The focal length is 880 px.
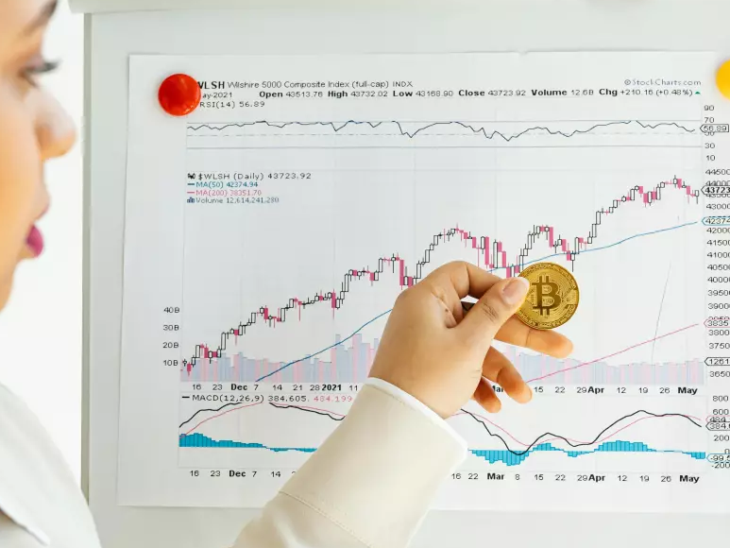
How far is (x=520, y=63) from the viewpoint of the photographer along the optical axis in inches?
27.5

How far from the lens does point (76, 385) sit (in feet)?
3.93

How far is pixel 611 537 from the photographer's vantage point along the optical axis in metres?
0.69

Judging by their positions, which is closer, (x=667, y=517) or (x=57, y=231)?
(x=667, y=517)

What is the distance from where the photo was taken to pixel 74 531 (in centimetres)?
53

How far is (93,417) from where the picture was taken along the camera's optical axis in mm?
700

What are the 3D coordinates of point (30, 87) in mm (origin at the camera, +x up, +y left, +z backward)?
(86, 154, -401)

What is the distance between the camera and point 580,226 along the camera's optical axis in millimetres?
693

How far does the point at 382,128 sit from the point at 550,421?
0.86 ft

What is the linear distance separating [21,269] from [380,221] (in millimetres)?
652

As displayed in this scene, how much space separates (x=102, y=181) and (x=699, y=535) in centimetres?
54

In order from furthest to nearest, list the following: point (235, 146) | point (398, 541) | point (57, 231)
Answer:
point (57, 231)
point (235, 146)
point (398, 541)

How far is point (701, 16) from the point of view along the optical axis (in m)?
0.70

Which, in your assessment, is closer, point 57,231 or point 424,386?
point 424,386

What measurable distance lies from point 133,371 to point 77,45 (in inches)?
25.0

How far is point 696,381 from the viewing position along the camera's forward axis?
0.68m

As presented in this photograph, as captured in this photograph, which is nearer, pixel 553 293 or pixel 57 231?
pixel 553 293

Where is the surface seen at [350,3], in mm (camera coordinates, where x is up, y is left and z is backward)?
(215, 11, -704)

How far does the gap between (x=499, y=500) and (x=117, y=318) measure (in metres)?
0.33

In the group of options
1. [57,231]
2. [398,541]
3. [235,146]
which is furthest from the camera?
[57,231]

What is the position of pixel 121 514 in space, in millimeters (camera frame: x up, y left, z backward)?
(-191, 194, -695)

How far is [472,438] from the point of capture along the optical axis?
2.26 ft

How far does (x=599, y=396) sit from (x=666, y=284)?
3.9 inches
